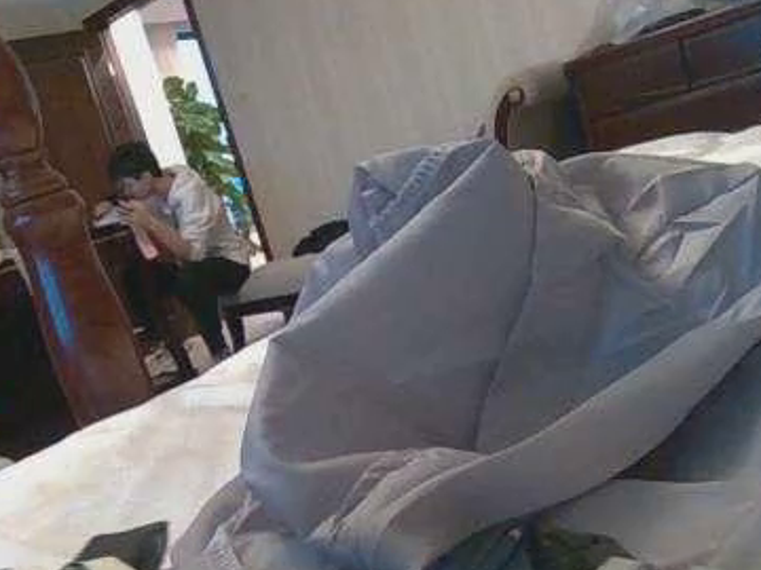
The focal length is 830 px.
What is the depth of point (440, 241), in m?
0.294
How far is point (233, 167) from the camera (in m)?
4.914
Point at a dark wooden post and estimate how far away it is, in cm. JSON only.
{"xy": [91, 345], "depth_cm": 92.2}
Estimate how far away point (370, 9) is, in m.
3.914
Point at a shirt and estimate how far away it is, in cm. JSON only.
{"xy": [195, 207], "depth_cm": 385.6}
